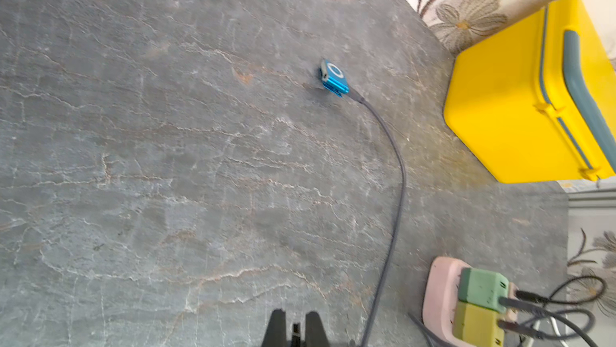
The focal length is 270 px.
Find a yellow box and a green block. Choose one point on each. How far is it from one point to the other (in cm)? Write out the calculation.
Yellow box: at (534, 102), depth ≈ 33.3 cm
Green block: at (484, 285), depth ≈ 33.2 cm
Offset across the image ≈ 22.0 cm
Depth offset = 33.3 - 33.2 = 0.1 cm
Straight-line distance = sqrt(offset across the image^2 + depth offset^2) = sqrt(22.0^2 + 0.1^2) = 22.0 cm
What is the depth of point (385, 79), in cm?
37.5
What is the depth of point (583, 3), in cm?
35.3
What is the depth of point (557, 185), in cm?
66.7
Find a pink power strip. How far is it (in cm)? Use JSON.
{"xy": [441, 297], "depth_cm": 34.7}
